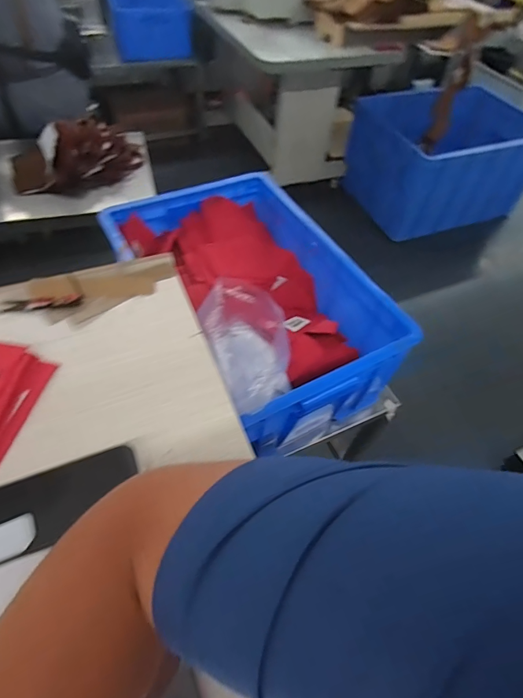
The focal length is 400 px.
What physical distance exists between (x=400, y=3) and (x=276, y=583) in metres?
1.903

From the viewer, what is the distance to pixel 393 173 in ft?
6.072

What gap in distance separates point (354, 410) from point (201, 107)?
2143mm

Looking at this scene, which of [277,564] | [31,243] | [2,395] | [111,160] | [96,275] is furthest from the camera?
[31,243]

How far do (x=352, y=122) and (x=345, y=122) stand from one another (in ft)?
0.132

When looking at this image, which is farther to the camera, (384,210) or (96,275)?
(384,210)

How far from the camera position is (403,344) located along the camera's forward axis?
609mm

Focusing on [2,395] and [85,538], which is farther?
[2,395]

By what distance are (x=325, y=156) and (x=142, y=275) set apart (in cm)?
177.4

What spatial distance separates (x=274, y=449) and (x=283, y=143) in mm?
1708

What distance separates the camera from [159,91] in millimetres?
2137

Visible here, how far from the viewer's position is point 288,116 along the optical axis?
6.055 feet

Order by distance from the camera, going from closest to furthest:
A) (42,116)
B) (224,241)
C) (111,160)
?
(224,241) → (111,160) → (42,116)

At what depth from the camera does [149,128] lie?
87.70 inches

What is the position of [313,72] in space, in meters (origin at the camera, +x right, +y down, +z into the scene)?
(0.230, -1.226, 1.764)

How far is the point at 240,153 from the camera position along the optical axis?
237.1 cm

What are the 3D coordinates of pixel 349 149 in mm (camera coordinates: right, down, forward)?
(456, -1033, 2054)

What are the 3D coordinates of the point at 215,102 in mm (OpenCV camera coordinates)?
(-263, -1408, 2274)

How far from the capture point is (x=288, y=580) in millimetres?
166

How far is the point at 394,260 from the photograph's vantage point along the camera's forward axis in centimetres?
222.9

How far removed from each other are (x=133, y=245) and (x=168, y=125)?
1843 mm

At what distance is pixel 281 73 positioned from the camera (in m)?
1.759

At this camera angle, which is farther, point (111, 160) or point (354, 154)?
point (354, 154)
